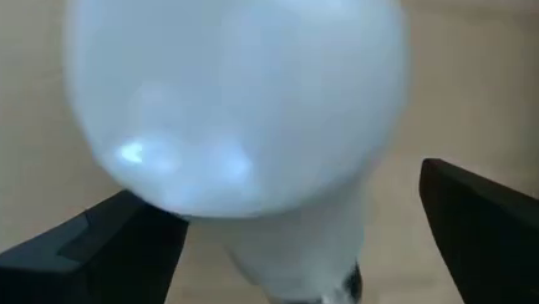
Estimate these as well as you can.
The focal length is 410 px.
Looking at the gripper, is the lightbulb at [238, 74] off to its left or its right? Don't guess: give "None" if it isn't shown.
left
